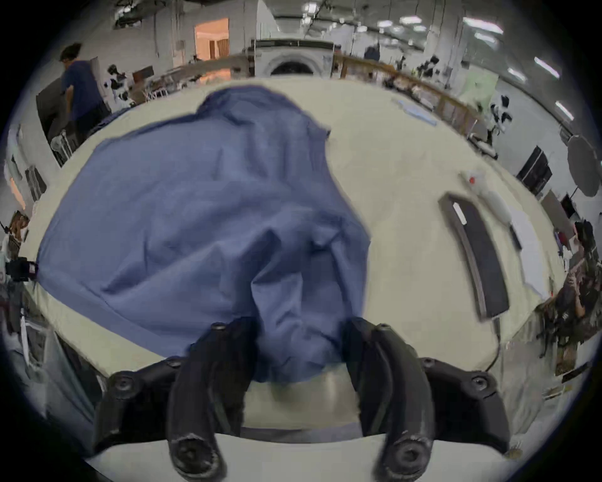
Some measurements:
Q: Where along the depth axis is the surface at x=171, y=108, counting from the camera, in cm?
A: I'd say 27.7 cm.
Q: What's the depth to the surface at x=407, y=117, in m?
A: Its depth is about 0.403 m.
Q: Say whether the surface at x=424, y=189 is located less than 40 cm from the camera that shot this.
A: Yes.
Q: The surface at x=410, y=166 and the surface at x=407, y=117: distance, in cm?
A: Estimated: 35.5 cm.
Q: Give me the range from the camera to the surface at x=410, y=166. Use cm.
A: Approximately 23.4 cm.
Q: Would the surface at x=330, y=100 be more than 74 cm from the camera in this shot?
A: No.
